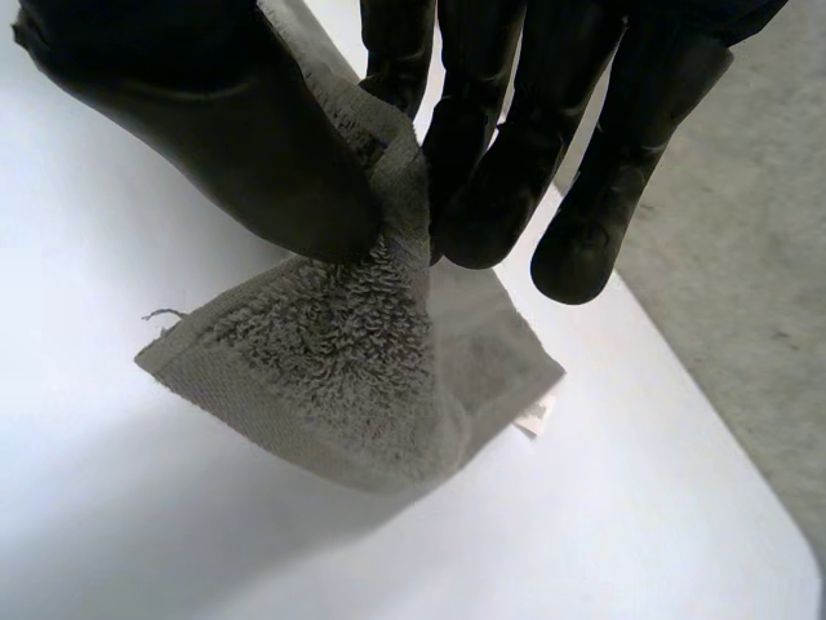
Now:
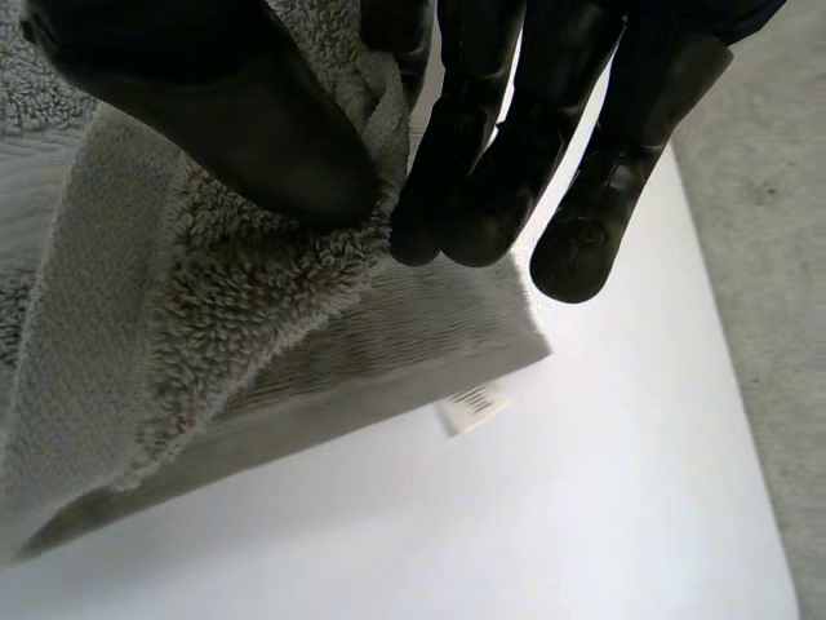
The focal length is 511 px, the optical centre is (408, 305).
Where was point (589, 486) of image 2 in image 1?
[587, 504]
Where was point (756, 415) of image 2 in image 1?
[710, 389]
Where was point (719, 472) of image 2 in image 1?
[695, 450]
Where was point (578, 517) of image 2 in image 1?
[588, 533]
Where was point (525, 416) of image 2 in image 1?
[517, 466]
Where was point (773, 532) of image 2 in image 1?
[762, 484]
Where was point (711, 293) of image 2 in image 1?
[636, 301]
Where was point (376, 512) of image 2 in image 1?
[427, 587]
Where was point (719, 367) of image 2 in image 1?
[664, 360]
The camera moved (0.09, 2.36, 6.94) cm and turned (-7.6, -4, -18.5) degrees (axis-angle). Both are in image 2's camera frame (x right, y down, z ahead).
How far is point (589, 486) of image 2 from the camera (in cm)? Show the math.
Match in image 1: (587, 504)
Lens distortion: small
With the camera's turn undone = (587, 504) rotated by (7.6, 4, 18.5) degrees = (557, 484)
Disparity in x = 557 - 589 = -32 px
Pixels from centre = 557 - 408 = 149 px
Depth = (focal length * move right - pixels from centre * move ahead) / disparity = (511 * 0.09 - 149 * 6.94) / (-32) = (45.99 - 1034.06) / (-32) = -988.07 / (-32) = 30.9 cm
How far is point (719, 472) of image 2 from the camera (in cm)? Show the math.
Match in image 1: (695, 450)
Lens distortion: small
With the camera's turn undone = (695, 450) rotated by (7.6, 4, 18.5) degrees = (679, 472)
Disparity in x = 679 - 719 = -40 px
Pixels from centre = 679 - 408 = 271 px
Depth = (focal length * move right - pixels from centre * move ahead) / disparity = (511 * 0.09 - 271 * 6.94) / (-40) = (45.99 - 1880.74) / (-40) = -1834.75 / (-40) = 45.9 cm
